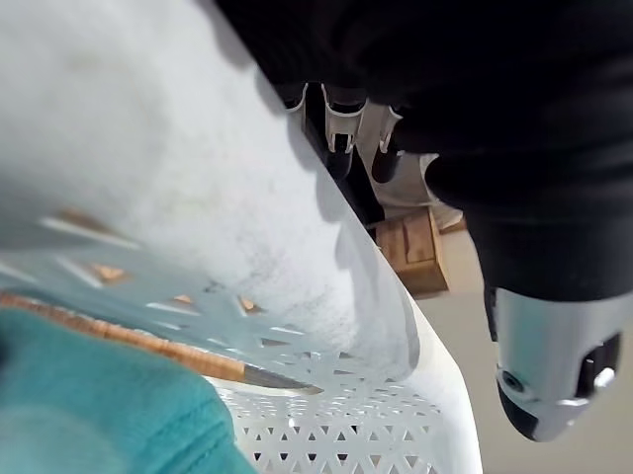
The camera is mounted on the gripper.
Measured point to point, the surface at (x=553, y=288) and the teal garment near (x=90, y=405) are 99 mm apart.
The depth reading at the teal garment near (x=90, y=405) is 61 mm.
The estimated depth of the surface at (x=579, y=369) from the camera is 78 mm.
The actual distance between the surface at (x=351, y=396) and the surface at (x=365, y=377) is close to 41 mm.
